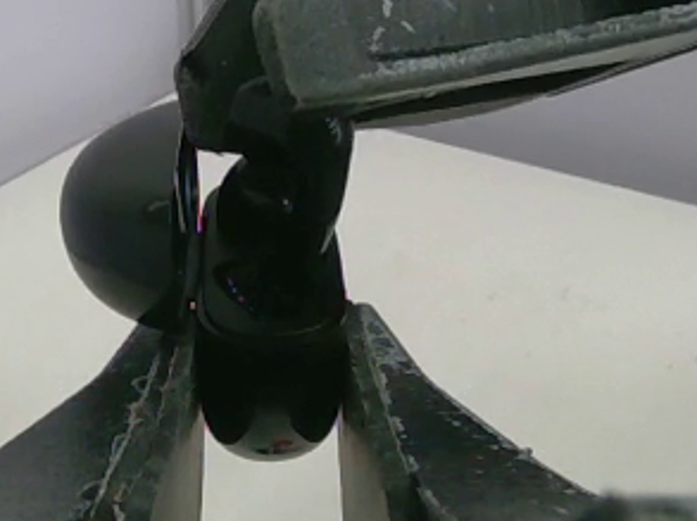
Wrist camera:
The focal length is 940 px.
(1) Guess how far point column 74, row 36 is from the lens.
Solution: 80.1 cm.
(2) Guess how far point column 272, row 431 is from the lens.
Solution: 12.9 cm.
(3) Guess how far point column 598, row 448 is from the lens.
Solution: 52.2 cm.
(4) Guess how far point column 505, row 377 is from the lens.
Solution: 56.9 cm.
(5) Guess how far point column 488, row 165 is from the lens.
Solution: 80.7 cm.
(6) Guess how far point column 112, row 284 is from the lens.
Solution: 12.0 cm.
